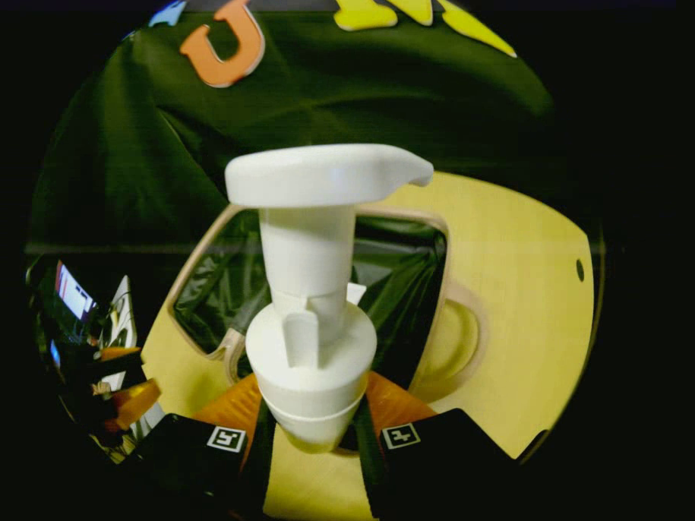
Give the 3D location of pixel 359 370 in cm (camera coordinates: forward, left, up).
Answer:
(7.2, -0.5, -3.9)

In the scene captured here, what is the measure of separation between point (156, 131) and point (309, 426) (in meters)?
0.766

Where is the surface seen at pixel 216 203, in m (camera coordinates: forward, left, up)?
(0.676, 0.390, 0.209)

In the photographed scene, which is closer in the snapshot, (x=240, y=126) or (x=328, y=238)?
(x=328, y=238)

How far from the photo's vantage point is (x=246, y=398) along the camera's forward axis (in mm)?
89

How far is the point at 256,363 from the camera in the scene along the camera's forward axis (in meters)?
0.071

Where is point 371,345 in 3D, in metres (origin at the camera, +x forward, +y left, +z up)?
(0.080, -0.009, -0.032)

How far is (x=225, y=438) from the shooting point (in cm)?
5.7

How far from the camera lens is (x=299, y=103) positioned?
0.470 metres

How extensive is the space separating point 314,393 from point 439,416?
51 millimetres

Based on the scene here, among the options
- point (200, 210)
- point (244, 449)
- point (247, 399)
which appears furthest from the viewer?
point (200, 210)

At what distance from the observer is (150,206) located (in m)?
0.619

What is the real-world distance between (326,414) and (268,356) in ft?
0.116

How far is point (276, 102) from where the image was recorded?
1.499 ft

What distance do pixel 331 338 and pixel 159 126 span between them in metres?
0.737

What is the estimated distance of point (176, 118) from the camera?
16.75 inches

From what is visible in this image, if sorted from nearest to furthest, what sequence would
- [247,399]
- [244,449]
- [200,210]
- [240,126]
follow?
1. [244,449]
2. [247,399]
3. [240,126]
4. [200,210]

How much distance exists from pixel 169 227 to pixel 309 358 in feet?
2.954

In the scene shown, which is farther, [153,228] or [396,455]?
[153,228]

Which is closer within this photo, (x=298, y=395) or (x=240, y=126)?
(x=298, y=395)

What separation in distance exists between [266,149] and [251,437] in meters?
0.661

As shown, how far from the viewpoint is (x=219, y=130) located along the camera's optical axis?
48.9 cm

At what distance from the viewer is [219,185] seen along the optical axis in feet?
2.067
